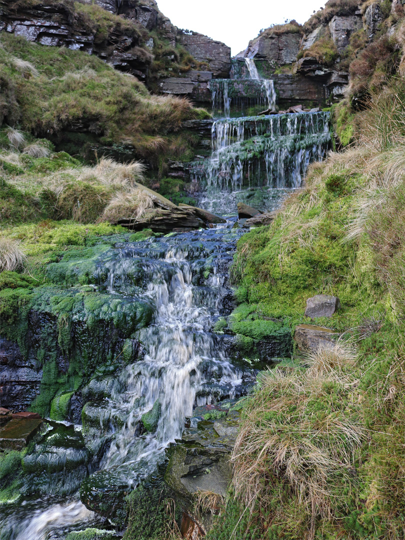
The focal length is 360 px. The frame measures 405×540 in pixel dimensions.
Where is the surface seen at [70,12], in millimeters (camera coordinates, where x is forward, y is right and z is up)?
(14219, -5139, 10033)

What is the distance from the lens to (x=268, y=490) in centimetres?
207

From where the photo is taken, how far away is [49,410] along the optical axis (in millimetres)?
4184

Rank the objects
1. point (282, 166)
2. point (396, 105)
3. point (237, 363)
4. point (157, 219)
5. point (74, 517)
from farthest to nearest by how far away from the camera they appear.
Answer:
point (282, 166) > point (157, 219) > point (396, 105) > point (237, 363) > point (74, 517)

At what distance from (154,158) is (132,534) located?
34.9ft

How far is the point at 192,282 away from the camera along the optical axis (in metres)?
5.33

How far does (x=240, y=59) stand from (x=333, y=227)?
671 inches

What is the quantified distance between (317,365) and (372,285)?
1.69 m

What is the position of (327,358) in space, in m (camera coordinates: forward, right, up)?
(2.73, 0.94, -0.66)

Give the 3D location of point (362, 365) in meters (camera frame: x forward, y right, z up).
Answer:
(2.39, 1.05, -0.62)

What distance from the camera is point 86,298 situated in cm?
457

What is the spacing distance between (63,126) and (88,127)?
2.33 feet

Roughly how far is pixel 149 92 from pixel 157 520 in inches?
595

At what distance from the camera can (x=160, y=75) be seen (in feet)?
53.6

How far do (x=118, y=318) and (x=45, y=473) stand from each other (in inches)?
67.7

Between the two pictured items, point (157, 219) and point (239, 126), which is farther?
point (239, 126)

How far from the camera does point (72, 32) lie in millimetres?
14586

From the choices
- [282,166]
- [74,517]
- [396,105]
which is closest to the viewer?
[74,517]

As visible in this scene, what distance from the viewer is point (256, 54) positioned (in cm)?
1888

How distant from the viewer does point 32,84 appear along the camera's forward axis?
38.2ft

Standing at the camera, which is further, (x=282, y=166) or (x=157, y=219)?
(x=282, y=166)

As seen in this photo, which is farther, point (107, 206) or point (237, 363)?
point (107, 206)

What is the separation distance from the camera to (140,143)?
1122 cm
